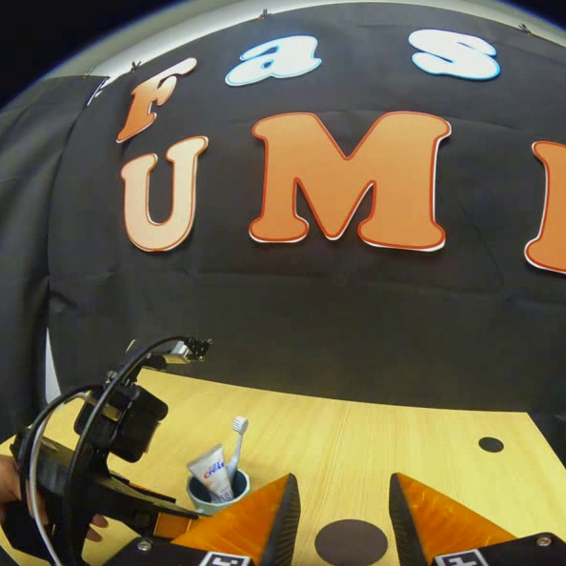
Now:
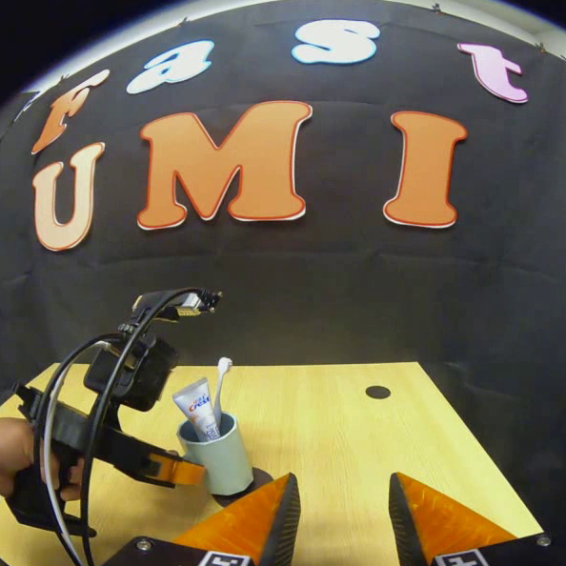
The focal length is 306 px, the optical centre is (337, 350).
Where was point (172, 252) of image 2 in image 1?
[286, 271]
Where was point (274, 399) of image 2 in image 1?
[386, 446]
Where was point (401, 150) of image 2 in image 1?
[544, 184]
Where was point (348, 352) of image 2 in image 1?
[464, 398]
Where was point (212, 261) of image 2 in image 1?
[331, 286]
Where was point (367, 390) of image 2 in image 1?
[479, 441]
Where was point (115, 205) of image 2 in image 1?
[220, 209]
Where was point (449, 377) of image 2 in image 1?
[555, 430]
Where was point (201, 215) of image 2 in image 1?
[326, 234]
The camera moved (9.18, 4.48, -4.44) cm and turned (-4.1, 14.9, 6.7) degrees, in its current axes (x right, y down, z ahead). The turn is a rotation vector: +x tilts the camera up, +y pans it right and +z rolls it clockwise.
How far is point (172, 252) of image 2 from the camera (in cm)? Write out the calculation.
Same point in image 1: (286, 271)
Lens distortion: too large to triangulate
Estimated depth ≈ 55.6 cm
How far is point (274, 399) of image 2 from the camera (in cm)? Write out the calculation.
Same point in image 1: (386, 446)
Lens distortion: too large to triangulate
Estimated depth ≈ 59.0 cm
